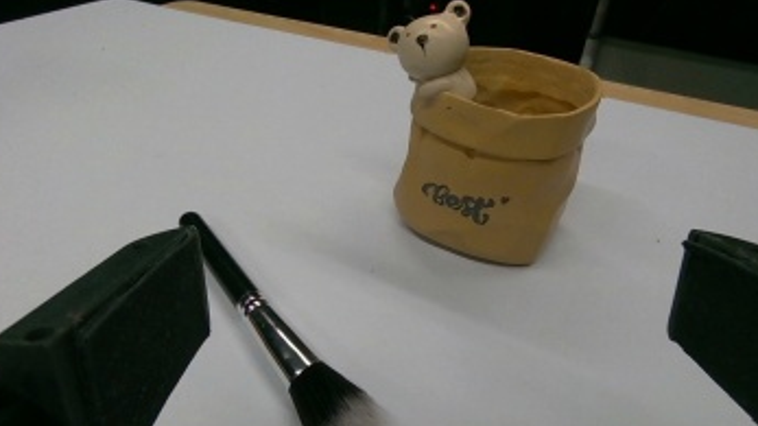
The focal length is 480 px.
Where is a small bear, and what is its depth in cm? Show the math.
Pixel: (429, 44)
Opposite edges: (428, 15), (439, 91)
Size in the image = sqrt((439 - 428)^2 + (91 - 15)^2) = 77 px
Physical size ≈ 2.8 cm
Distance = focal length * physical size / size in the image = 480 * 2.8 / 77 = 17.5 cm
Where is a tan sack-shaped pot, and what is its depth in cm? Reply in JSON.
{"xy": [486, 180], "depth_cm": 19.1}
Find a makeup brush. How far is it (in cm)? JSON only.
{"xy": [339, 411], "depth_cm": 14.6}
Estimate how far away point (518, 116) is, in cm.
17.3
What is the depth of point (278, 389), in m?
0.17
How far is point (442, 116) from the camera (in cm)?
18.8
